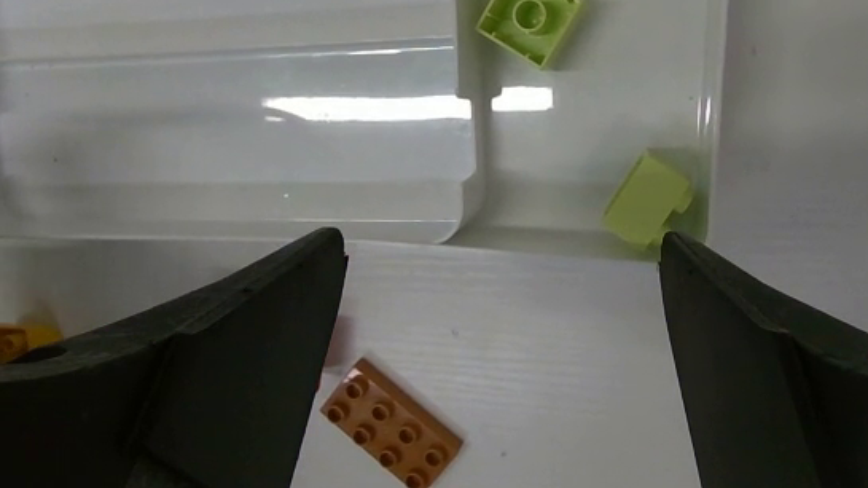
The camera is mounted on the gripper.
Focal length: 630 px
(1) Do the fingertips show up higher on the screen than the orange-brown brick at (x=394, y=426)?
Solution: Yes.
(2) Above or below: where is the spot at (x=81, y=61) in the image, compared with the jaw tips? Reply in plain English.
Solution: In the image, the spot at (x=81, y=61) is above the jaw tips.
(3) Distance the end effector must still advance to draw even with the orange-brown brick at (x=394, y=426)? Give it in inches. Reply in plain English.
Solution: Counting only the direction the gripper points, the orange-brown brick at (x=394, y=426) is ahead of the jaw tips by 0.5 in.
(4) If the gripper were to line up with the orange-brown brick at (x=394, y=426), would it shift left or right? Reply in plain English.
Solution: To reach the orange-brown brick at (x=394, y=426), the hand has to go left.
